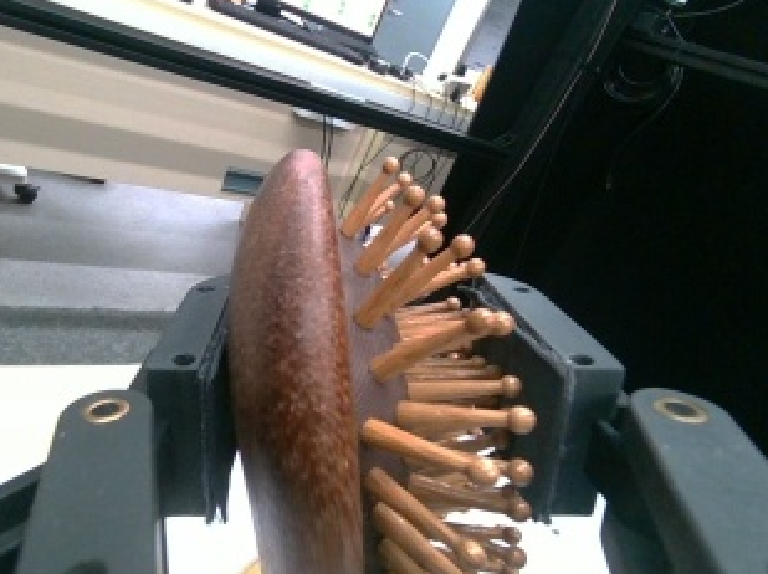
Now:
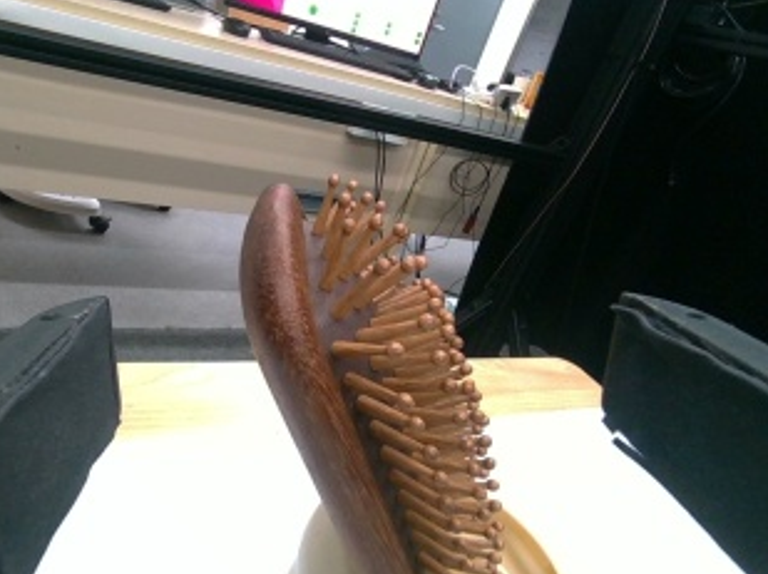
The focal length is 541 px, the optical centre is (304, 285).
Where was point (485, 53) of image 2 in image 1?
[440, 43]
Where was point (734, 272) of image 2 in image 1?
[660, 276]
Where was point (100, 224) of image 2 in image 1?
[27, 194]
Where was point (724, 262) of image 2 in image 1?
[651, 266]
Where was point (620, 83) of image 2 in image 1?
[566, 83]
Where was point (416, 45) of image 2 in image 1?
[369, 28]
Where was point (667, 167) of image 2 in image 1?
[605, 170]
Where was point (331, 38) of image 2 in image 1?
[283, 13]
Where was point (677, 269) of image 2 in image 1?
[608, 271]
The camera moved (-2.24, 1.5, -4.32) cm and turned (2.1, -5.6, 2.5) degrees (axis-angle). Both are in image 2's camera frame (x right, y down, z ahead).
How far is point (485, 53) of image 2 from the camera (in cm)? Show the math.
Same point in image 1: (440, 43)
Lens distortion: small
With the camera's turn undone = (440, 43) rotated by (-2.1, 5.6, -2.5) degrees = (485, 53)
Disparity in x = 485 − 485 = 0 px, too small to triangulate
Depth ≈ 443.0 cm
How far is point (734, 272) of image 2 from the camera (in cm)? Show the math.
Same point in image 1: (660, 276)
Lens distortion: small
With the camera's turn undone = (660, 276) rotated by (-2.1, 5.6, -2.5) degrees = (741, 278)
Disparity in x = 741 − 734 = 7 px, too small to triangulate
Depth ≈ 115.5 cm
